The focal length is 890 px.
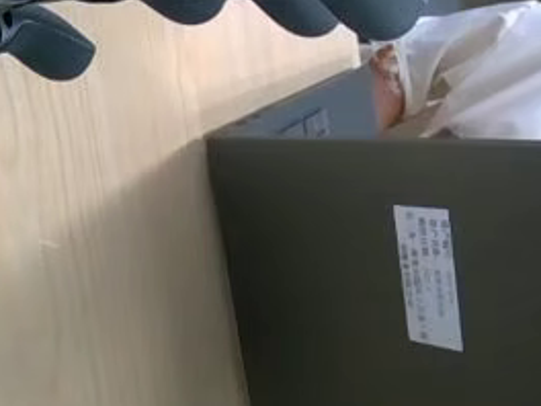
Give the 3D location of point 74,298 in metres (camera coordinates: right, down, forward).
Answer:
(-0.089, 0.043, 0.392)

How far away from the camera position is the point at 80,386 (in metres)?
0.39

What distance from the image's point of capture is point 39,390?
1.208ft

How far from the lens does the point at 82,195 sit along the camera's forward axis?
0.40 meters

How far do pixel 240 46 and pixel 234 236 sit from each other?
121 millimetres

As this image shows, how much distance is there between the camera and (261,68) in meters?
0.56

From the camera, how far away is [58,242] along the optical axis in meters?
0.38

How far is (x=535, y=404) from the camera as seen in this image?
1.230 ft

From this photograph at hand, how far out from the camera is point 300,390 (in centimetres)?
48.6

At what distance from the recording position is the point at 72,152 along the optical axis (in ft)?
1.30

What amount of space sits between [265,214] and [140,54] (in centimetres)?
10.4

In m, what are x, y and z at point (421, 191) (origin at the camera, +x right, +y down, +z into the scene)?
(0.063, -0.004, 0.388)

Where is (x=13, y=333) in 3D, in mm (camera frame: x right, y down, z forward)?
(-106, 54, 355)

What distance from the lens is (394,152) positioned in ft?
1.29
